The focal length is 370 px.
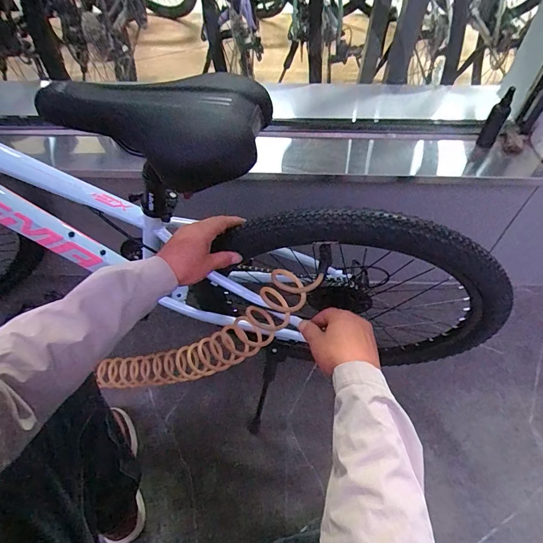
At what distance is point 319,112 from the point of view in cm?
105.9

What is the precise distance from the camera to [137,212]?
0.580m

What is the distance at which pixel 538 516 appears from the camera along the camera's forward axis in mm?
799

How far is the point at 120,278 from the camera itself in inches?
18.89

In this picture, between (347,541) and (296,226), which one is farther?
(296,226)

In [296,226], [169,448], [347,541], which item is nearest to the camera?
[347,541]

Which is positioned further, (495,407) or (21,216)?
(495,407)

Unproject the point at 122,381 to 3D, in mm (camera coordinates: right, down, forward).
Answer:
(-349, 258, 875)

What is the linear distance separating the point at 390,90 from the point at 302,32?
0.424m

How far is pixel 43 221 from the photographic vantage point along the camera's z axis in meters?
0.640

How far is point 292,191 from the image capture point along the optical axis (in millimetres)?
874

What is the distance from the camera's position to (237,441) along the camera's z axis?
0.896 metres

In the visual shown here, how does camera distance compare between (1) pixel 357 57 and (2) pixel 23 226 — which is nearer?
(2) pixel 23 226

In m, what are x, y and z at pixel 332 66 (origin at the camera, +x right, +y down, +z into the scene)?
(0.219, -0.739, 1.348)

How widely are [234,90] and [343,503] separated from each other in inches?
16.78

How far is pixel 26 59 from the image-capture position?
1248 millimetres

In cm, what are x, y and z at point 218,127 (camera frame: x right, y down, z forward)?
(-5.7, -15.6, 40.3)

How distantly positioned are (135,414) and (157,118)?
2.470 ft

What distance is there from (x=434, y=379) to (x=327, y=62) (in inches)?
43.36

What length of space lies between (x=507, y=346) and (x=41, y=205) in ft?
3.767

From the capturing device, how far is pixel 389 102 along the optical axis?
3.442 ft

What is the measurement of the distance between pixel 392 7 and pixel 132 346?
4.616 ft

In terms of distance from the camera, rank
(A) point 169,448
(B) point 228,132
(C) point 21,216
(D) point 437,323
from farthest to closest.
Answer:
(A) point 169,448, (D) point 437,323, (C) point 21,216, (B) point 228,132
